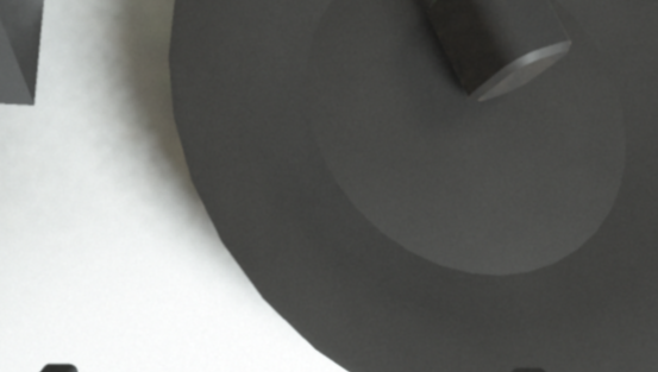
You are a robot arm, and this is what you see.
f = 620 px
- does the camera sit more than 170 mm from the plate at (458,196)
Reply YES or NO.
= YES
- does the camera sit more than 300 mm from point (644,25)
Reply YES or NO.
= NO
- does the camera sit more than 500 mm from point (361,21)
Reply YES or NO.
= NO
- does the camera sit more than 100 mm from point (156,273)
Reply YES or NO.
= YES
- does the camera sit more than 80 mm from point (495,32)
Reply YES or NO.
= YES
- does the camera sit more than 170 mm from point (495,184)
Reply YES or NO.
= YES
